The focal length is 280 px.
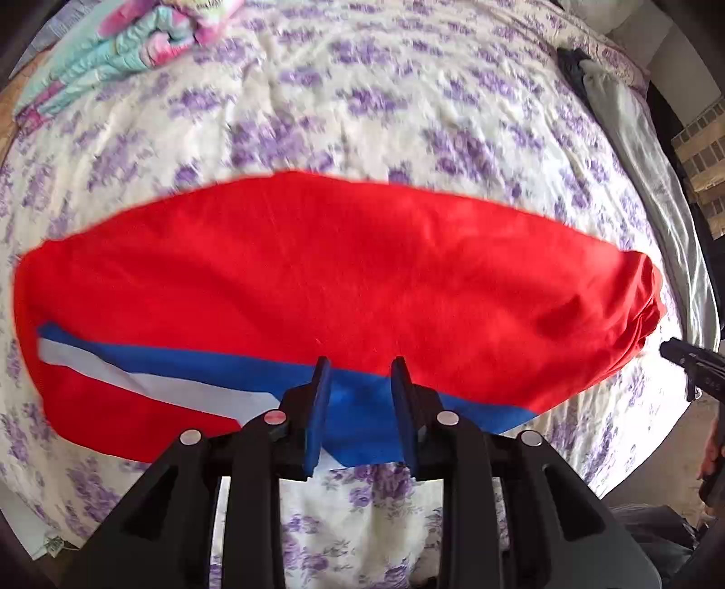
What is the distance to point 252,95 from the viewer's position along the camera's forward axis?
17.7 centimetres

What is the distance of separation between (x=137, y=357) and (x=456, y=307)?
0.657 feet

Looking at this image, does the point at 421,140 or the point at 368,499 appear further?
the point at 421,140

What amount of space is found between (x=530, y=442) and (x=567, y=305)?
6.65 inches

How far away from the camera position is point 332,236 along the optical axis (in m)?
0.159

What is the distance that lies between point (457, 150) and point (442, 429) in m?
0.204

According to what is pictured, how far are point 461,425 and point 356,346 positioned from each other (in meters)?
0.088

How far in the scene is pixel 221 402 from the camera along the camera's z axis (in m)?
0.134

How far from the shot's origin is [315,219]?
0.521 feet

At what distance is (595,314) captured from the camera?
0.585ft

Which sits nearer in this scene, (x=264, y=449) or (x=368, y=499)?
(x=264, y=449)

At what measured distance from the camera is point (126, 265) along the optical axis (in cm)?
13.4

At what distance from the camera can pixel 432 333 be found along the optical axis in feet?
0.519

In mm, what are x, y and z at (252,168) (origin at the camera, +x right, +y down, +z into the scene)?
(-73, -89, 165)

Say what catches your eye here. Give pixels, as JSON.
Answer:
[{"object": "pastel folded blanket", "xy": [135, 41]}]

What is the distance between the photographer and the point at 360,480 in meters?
0.135

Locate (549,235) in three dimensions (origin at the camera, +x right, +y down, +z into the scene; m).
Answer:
(0.160, -0.053, 0.191)
